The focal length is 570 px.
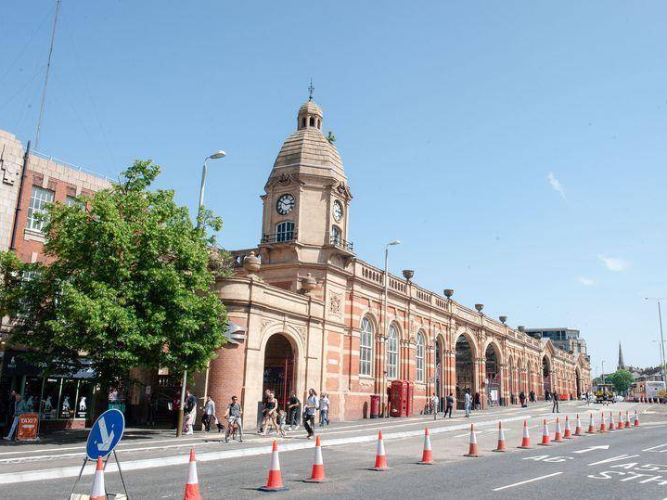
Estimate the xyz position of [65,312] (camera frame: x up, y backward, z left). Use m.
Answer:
(-2.11, -19.40, 9.07)

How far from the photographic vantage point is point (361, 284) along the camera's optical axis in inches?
1445

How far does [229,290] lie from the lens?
2645cm

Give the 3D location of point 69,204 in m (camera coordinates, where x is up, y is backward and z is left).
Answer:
(2.04, -25.68, 11.84)

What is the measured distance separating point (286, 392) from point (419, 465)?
15127 mm

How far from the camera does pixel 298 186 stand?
35.9 metres

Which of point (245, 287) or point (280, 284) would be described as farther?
point (280, 284)

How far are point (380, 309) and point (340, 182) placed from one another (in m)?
9.11

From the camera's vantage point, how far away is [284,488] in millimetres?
11163

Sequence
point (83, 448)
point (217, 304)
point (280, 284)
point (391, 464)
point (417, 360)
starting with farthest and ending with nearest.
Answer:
1. point (417, 360)
2. point (280, 284)
3. point (217, 304)
4. point (83, 448)
5. point (391, 464)

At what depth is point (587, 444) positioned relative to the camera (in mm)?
20517

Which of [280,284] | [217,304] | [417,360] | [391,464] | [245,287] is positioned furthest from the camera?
[417,360]

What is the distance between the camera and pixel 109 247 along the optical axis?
20367mm

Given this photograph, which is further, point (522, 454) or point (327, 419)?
point (327, 419)

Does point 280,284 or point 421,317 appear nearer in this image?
point 280,284

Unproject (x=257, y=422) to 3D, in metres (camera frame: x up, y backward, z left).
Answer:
(-7.66, -25.20, 3.37)

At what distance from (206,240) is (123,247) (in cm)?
389

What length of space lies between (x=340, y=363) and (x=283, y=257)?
7281mm

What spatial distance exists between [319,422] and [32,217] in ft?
54.5

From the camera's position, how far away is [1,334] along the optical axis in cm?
2263

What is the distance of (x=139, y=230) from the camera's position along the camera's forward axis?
21631 millimetres

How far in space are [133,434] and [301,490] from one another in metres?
14.1

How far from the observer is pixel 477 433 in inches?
1005
